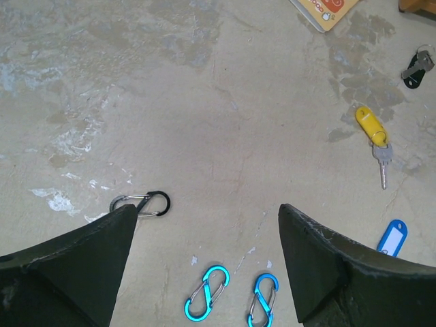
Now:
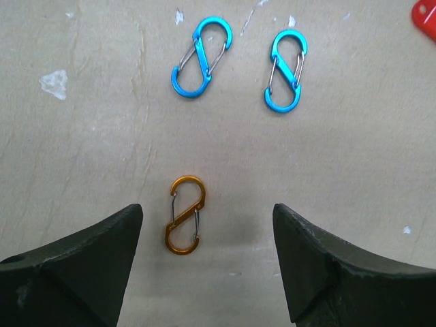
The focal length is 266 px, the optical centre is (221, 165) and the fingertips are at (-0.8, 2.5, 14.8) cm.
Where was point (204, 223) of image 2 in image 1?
out of view
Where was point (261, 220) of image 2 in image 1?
out of view
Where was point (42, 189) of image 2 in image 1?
out of view
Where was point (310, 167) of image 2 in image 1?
out of view
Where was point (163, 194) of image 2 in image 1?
out of view
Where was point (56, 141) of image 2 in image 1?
out of view
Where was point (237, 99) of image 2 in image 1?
[228, 319]
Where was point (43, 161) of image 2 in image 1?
out of view
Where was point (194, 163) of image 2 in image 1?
out of view
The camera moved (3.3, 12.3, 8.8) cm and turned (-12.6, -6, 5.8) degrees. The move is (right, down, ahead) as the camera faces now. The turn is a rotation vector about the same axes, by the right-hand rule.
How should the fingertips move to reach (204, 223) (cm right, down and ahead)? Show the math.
Same point in image 1: out of view, so can't triangulate
Estimated depth ≈ 17.3 cm
Right of the camera = (x − centre x) × depth ÷ focal length = (204 − 221) × 17.3 ÷ 266 = -1.1 cm
Down from the camera = (y − centre y) × depth ÷ focal length = (223 − 165) × 17.3 ÷ 266 = 3.8 cm
Offset = (right, down, depth) − fingertips = (-1.1, 3.8, 17.3) − (-0.8, 2.5, 14.8) = (-0.3, 1.3, 2.5) cm
Between the fingers? no
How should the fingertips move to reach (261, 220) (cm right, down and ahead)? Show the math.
Same point in image 1: out of view, so can't triangulate
Estimated depth ≈ 17.6 cm
Right of the camera = (x − centre x) × depth ÷ focal length = (261 − 221) × 17.6 ÷ 266 = 2.6 cm
Down from the camera = (y − centre y) × depth ÷ focal length = (220 − 165) × 17.6 ÷ 266 = 3.6 cm
Offset = (right, down, depth) − fingertips = (2.6, 3.6, 17.6) − (-0.8, 2.5, 14.8) = (3.4, 1.1, 2.8) cm
Between the fingers? no
